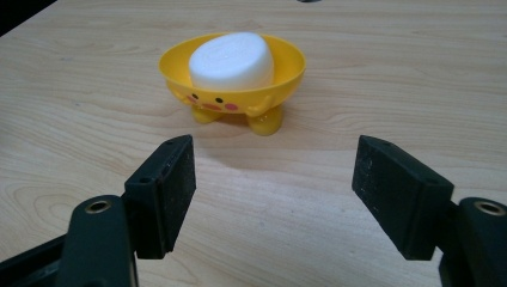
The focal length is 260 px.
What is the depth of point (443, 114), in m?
0.205
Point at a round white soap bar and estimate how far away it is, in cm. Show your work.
Location: (231, 62)
Endpoints: (189, 66), (271, 58)
Size in the image = sqrt((271 - 189)^2 + (66 - 58)^2) = 82 px
True size: about 6.2 cm
Distance = focal length * true size / size in the image = 260 * 6.2 / 82 = 19.7 cm
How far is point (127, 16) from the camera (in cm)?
43.5
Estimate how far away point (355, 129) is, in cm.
21.1
